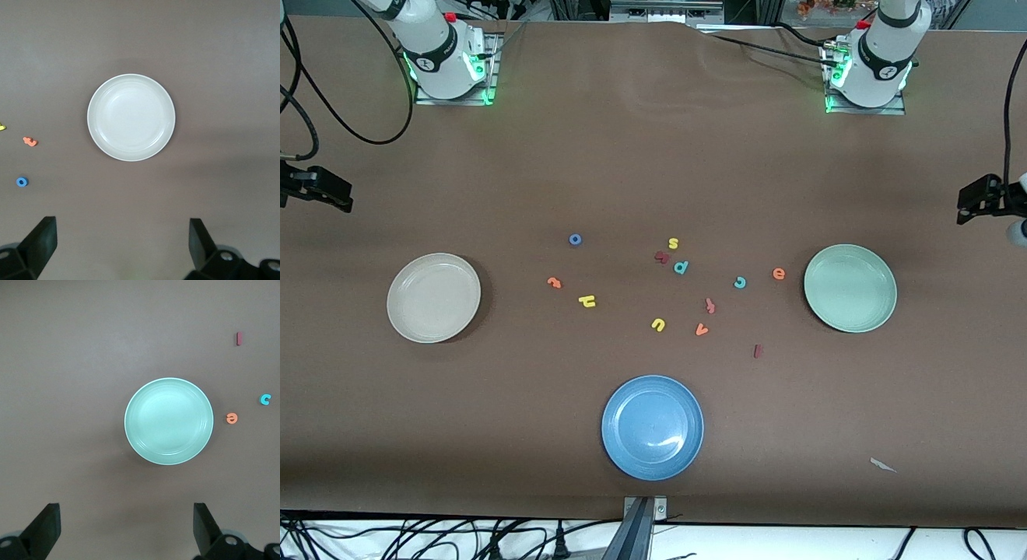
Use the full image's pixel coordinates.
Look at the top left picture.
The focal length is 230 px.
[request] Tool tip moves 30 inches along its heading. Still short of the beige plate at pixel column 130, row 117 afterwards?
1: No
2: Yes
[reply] 1
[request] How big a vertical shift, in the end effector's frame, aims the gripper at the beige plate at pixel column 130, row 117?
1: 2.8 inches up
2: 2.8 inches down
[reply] 1
